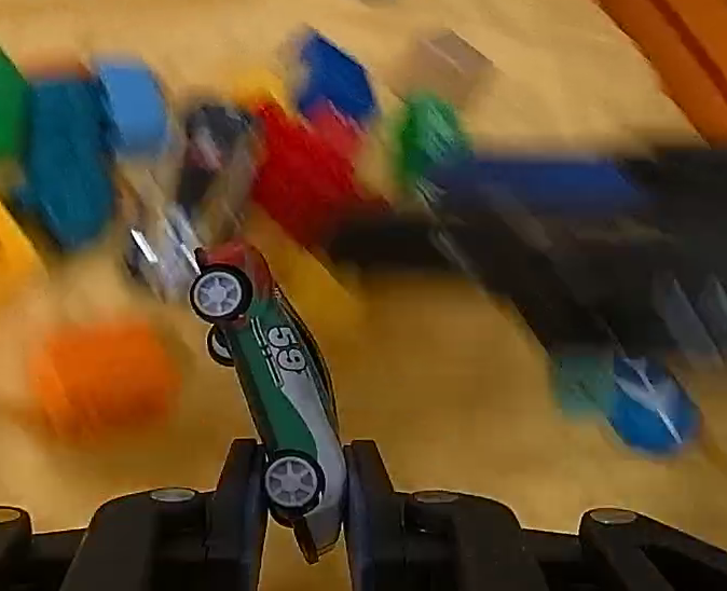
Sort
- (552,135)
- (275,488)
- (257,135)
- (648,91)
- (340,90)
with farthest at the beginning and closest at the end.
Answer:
(648,91) → (552,135) → (340,90) → (257,135) → (275,488)

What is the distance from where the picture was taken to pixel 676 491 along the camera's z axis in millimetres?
266

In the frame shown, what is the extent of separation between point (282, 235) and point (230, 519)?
6.19 inches

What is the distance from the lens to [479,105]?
1.143 feet

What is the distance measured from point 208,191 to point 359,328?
6.0cm

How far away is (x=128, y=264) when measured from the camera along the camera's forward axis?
213mm

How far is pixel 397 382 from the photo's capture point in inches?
9.20

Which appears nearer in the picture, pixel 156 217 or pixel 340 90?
pixel 156 217

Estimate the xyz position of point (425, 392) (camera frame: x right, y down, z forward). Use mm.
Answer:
(18, 28, 236)

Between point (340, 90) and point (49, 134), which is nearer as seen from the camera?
point (49, 134)

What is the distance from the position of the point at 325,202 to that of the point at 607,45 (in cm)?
28.9

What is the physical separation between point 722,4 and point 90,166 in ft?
1.31

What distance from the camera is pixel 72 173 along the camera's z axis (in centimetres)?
20.5

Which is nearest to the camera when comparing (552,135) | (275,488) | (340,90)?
(275,488)

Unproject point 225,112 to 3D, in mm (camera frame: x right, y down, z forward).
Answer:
(-39, -53, 227)

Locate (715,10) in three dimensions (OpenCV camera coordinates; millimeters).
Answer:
(220, -173, 441)

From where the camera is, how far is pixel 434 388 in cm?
23.8

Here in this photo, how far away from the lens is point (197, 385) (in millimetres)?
203

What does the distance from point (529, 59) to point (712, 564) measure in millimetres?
344

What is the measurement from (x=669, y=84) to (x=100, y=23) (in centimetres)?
35.7

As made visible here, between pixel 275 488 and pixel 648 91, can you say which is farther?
pixel 648 91

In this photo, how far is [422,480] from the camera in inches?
8.51

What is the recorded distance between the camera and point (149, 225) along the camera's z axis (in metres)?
0.21
